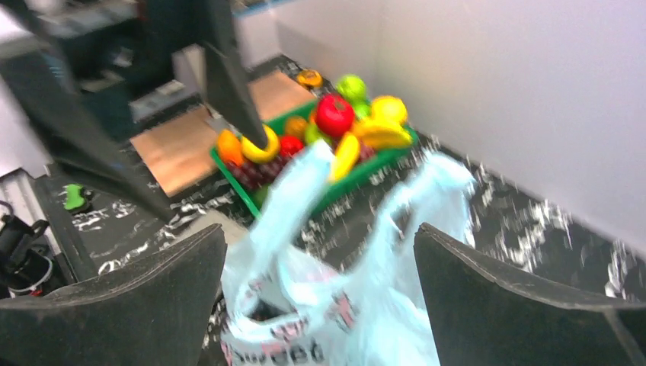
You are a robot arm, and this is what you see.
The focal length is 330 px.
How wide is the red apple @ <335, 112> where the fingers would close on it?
7.8 centimetres

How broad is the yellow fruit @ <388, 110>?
7.4 centimetres

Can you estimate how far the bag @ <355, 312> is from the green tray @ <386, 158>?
40.2 centimetres

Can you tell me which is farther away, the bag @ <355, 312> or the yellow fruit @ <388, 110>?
the yellow fruit

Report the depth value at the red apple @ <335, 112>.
62.8 centimetres

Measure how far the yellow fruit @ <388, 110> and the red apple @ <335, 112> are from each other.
11.3 centimetres

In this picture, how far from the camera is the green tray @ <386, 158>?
65.4 centimetres

